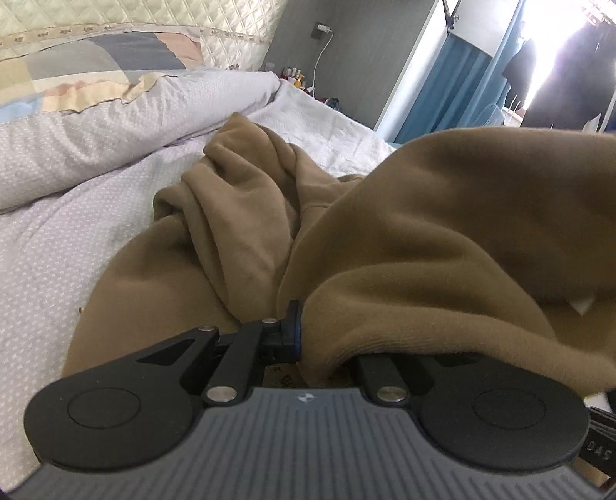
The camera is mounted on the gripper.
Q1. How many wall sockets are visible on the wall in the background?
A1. There is one wall socket visible on the wall.

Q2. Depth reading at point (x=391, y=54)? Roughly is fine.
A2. 109 cm

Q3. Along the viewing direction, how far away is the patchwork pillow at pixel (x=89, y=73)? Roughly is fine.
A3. 31 cm

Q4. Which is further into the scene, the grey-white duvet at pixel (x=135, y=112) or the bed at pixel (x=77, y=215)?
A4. The grey-white duvet

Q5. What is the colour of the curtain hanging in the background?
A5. The curtain in the background is blue.

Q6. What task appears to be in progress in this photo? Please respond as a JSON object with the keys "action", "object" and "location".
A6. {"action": "handling or folding", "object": "brown fabric item", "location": "on a bed"}

